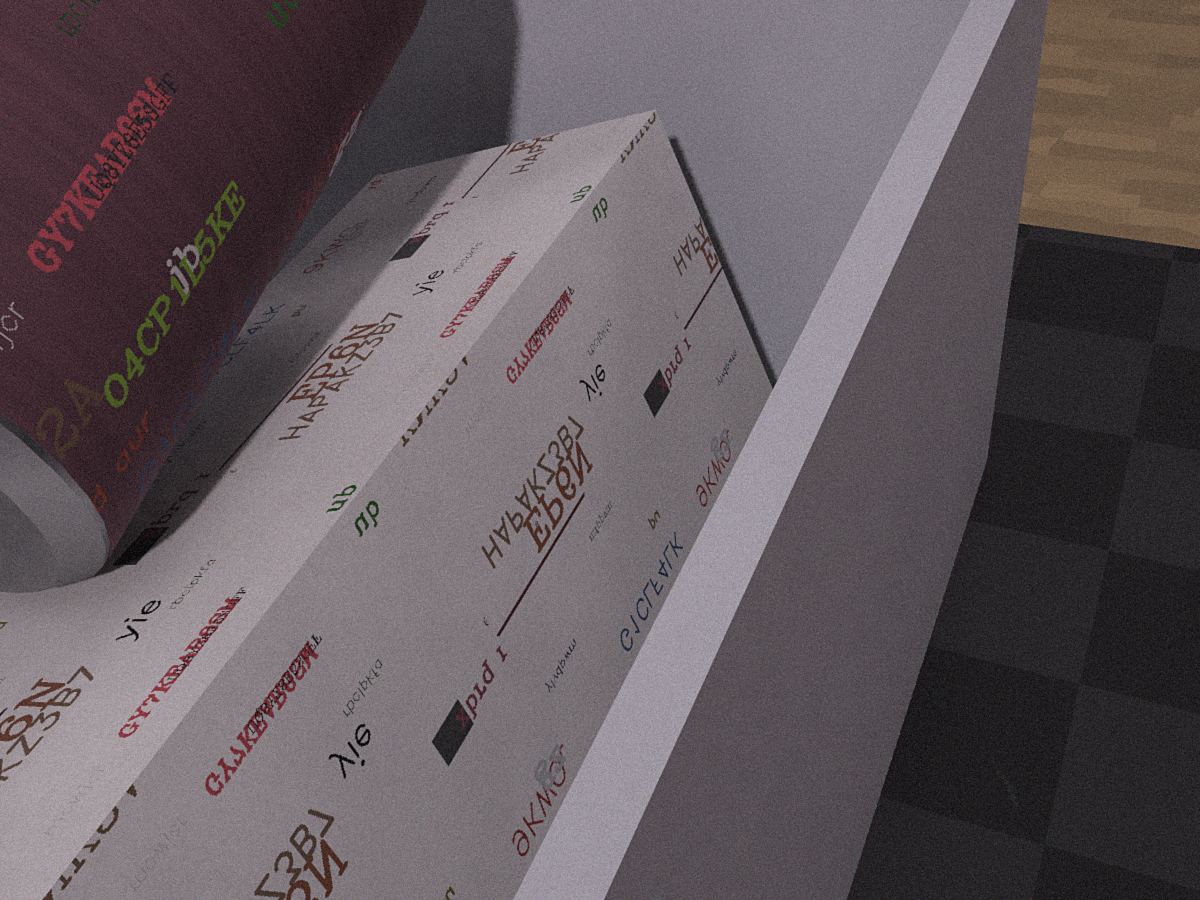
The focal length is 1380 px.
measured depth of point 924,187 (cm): 15.8
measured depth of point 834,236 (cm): 26.9
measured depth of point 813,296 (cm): 28.0
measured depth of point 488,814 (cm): 18.9
